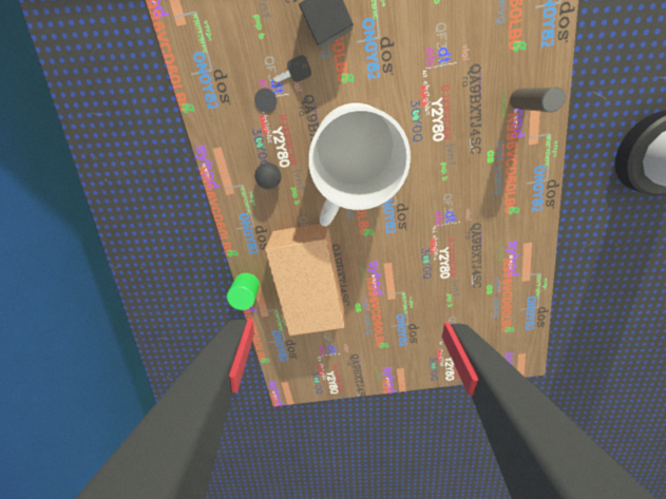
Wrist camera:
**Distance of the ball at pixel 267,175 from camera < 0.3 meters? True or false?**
False.

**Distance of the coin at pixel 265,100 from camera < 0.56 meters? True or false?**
True.

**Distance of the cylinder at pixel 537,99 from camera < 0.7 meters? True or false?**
True.

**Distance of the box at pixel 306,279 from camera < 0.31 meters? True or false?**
False.

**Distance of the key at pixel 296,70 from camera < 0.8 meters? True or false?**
True.

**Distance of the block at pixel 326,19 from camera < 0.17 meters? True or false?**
False.

